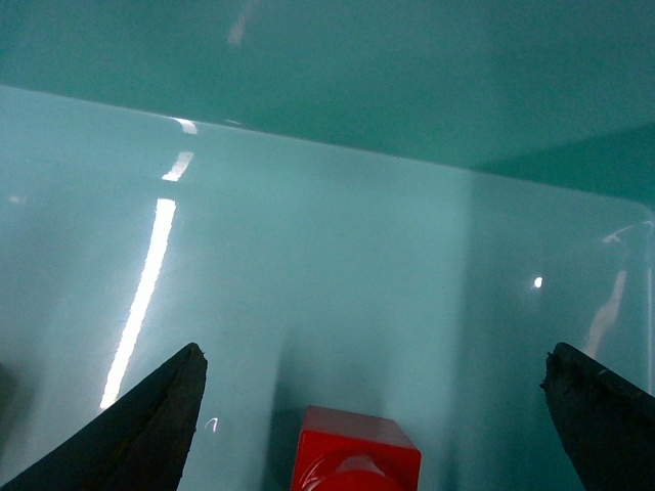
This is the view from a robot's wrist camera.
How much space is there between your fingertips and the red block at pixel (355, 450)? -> 2.5 cm
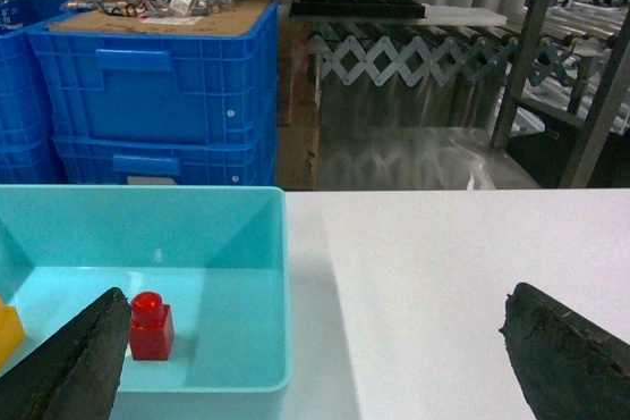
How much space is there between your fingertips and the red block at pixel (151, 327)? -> 30.1 cm
